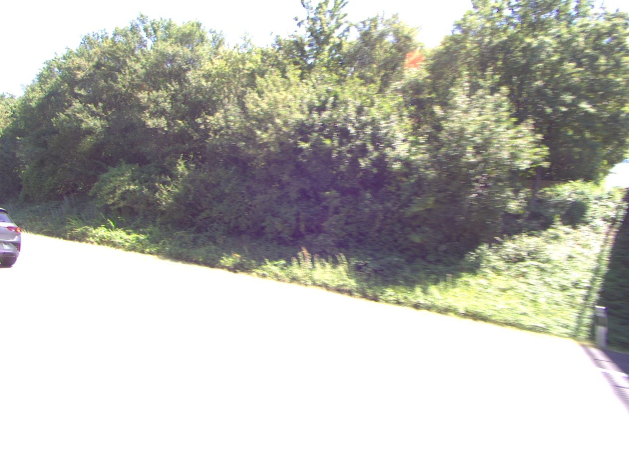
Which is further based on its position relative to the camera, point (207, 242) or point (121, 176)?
point (121, 176)

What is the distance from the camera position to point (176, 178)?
25449 mm

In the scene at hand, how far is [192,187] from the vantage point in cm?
2264

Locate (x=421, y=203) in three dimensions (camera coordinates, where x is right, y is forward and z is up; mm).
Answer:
(4523, 16732, 1337)

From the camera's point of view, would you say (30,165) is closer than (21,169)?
Yes

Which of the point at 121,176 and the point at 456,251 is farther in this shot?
the point at 121,176

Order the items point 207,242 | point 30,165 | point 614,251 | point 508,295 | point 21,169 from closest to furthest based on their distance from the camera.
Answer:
point 508,295
point 614,251
point 207,242
point 30,165
point 21,169

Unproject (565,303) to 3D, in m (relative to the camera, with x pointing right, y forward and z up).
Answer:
(8.49, 13.39, -2.19)

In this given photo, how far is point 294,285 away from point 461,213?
307 inches

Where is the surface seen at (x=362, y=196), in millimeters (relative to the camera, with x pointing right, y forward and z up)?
(2342, 19165, 1876)

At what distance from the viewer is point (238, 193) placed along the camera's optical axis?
71.8ft

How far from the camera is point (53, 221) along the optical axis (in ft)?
94.5

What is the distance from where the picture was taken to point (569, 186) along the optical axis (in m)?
22.0

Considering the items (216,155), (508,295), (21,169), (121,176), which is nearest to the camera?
(508,295)

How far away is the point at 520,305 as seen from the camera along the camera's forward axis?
13.2 meters

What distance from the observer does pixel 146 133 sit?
2845 centimetres

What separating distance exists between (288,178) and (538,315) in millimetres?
12502

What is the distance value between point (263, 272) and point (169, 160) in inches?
517

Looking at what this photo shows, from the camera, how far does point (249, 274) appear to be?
58.3 feet

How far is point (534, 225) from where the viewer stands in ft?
60.0

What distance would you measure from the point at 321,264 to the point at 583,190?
14.6 m

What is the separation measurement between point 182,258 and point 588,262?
60.8ft

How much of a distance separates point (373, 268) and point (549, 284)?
255 inches
